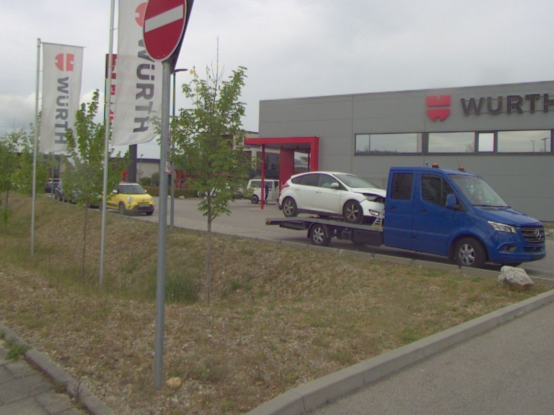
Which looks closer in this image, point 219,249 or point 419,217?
point 419,217

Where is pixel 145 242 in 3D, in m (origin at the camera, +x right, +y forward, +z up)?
(-4.75, 17.46, -1.20)

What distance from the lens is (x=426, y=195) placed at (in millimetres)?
11890

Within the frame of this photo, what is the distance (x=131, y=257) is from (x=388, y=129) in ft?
54.3

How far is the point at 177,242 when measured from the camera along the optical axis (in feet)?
53.9

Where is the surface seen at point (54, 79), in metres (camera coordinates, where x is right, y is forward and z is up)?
(-8.18, 17.21, 4.53)

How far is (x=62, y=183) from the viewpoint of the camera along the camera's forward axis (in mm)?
14355

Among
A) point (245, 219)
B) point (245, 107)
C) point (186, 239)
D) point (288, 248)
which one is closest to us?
point (245, 107)

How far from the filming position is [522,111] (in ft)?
79.6

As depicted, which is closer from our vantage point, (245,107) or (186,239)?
(245,107)

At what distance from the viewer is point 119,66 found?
12.0 meters

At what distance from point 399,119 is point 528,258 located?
17313 millimetres

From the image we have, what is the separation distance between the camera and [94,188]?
1539cm

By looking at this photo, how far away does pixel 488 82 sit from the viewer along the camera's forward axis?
81.5 ft

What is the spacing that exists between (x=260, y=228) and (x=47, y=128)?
881cm

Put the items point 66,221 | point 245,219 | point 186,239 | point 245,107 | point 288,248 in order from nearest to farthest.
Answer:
point 245,107, point 288,248, point 186,239, point 245,219, point 66,221

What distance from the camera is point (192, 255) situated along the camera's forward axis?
1483 centimetres

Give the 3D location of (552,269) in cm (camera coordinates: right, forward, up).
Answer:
(614, 1154, -130)

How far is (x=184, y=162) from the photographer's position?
10.0 m

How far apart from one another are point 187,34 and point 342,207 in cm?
1110

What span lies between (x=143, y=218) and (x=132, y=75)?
1199 cm

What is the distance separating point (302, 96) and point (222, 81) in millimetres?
20409

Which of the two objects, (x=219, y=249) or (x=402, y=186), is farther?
(x=219, y=249)
